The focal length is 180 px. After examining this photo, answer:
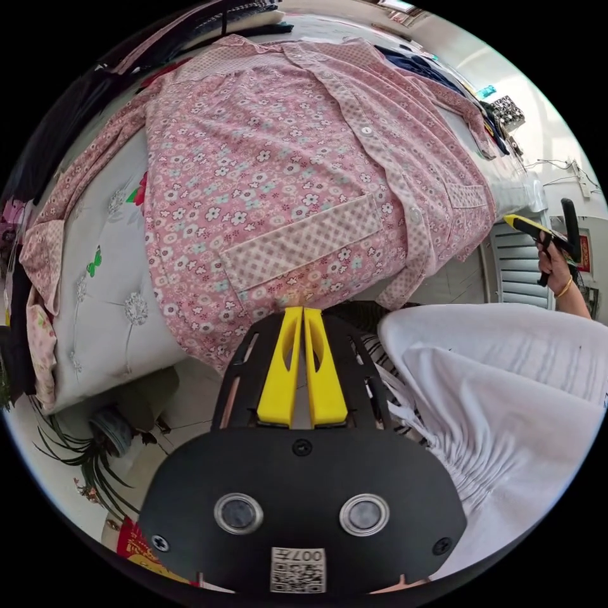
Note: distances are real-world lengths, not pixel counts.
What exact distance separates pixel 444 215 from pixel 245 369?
300 millimetres

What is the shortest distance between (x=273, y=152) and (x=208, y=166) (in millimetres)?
71

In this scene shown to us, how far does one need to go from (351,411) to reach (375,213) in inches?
7.40

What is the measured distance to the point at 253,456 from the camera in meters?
0.042

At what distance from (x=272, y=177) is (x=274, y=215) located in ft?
0.153

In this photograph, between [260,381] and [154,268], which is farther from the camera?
[154,268]

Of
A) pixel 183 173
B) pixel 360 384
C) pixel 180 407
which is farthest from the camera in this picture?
pixel 180 407

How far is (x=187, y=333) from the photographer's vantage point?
157 mm

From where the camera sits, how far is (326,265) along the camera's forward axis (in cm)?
17.1

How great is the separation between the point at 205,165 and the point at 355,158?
6.63 inches

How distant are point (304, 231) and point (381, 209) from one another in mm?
95

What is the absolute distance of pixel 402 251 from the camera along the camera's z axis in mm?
193

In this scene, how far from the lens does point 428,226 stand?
7.34 inches

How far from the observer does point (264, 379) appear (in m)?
0.073

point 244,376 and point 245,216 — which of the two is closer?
point 244,376

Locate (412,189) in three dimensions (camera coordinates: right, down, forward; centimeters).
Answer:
(13.5, -15.3, 17.3)

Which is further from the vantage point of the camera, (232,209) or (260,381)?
(232,209)

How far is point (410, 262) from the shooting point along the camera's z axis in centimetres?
21.0

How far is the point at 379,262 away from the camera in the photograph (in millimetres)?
188

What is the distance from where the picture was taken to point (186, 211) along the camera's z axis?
0.140m

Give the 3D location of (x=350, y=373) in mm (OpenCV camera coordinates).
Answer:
(20, 29, 77)

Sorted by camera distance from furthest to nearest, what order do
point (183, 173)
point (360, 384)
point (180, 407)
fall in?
1. point (180, 407)
2. point (183, 173)
3. point (360, 384)

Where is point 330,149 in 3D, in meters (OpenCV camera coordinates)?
(0.026, -0.181, 0.153)
